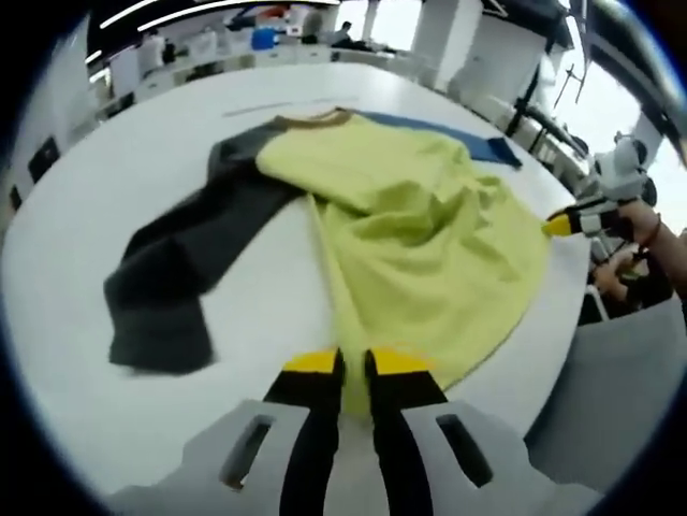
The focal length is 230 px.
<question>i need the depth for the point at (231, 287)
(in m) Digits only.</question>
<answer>0.143</answer>
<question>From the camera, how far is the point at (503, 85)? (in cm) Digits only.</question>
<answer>261.6</answer>
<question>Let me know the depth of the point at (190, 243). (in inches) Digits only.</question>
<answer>5.9</answer>
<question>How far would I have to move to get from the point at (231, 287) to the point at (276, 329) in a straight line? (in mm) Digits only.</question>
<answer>45</answer>
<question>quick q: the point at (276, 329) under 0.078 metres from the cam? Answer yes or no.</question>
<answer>No</answer>
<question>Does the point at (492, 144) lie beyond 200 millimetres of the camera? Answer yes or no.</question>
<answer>Yes</answer>
